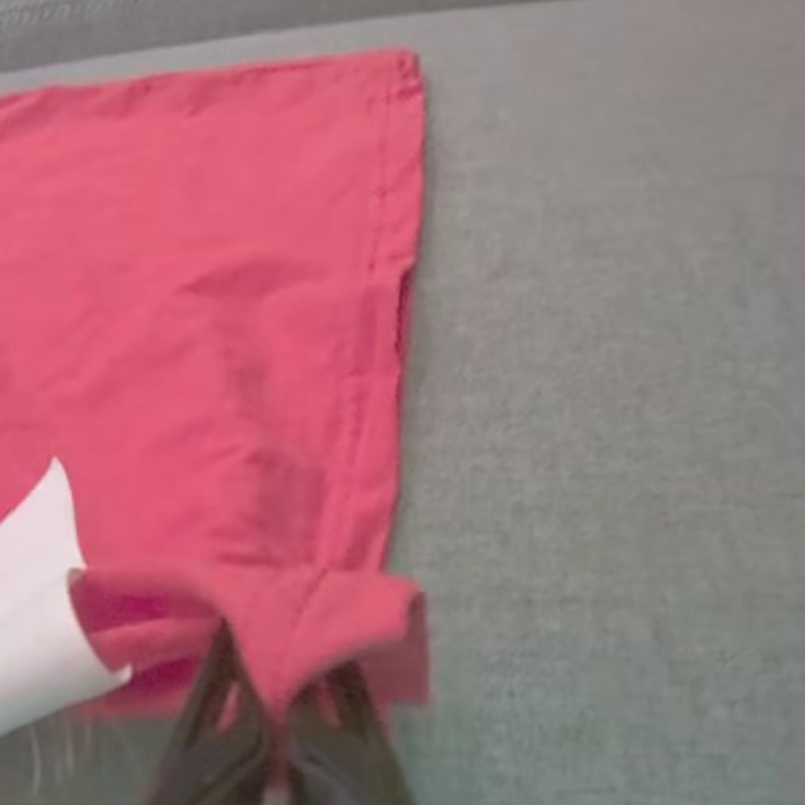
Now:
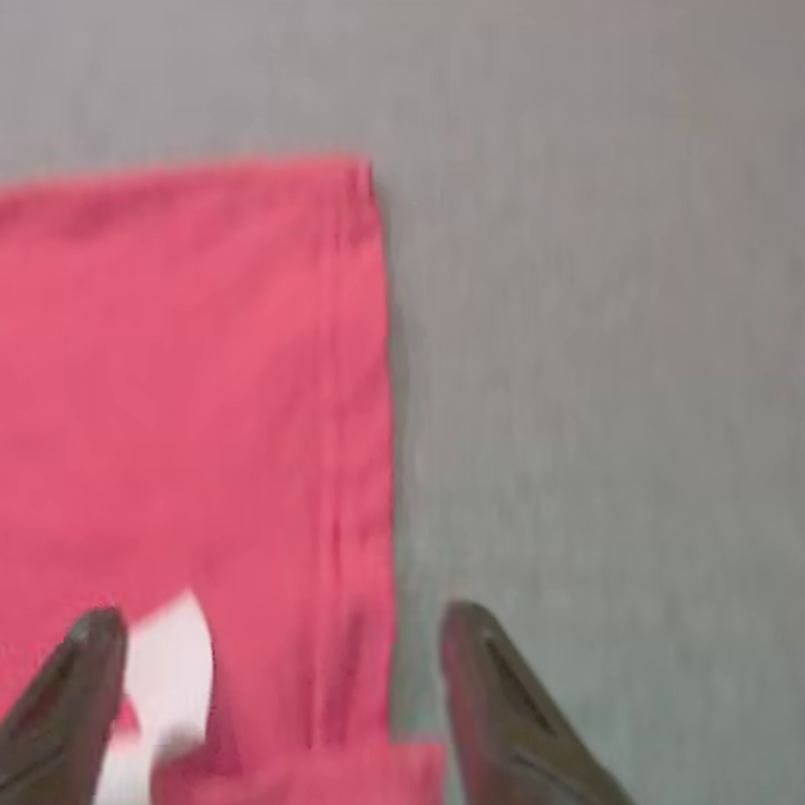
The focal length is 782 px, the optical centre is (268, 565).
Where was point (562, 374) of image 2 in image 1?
[549, 434]
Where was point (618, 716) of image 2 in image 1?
[590, 755]
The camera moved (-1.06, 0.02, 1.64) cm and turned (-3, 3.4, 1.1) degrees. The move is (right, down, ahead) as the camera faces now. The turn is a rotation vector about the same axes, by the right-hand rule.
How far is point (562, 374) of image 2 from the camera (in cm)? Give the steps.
Same point in image 1: (549, 434)
Lens distortion: small
Without the rotation = (549, 434) rotated by (3, -3.4, -1.1) degrees = (497, 390)
Parallax in x = 497 − 562 = -65 px
Pixels from centre = 497 − 268 = 229 px
Depth = (focal length × move right − pixels from centre × move ahead) ÷ parallax = (782 × (-1.06) − 229 × 1.64) ÷ (-65) = (-828.92 − 375.56) ÷ (-65) = -1204.48 ÷ (-65) = 18.5 cm
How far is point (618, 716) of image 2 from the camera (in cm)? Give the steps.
Same point in image 1: (590, 755)
Lens distortion: small
Without the rotation = (590, 755) rotated by (3, -3.4, -1.1) degrees = (537, 703)
Parallax in x = 537 − 618 = -81 px
Pixels from centre = 537 − 268 = 269 px
Depth = (focal length × move right − pixels from centre × move ahead) ÷ parallax = (782 × (-1.06) − 269 × 1.64) ÷ (-81) = (-828.92 − 441.16) ÷ (-81) = -1270.08 ÷ (-81) = 15.7 cm
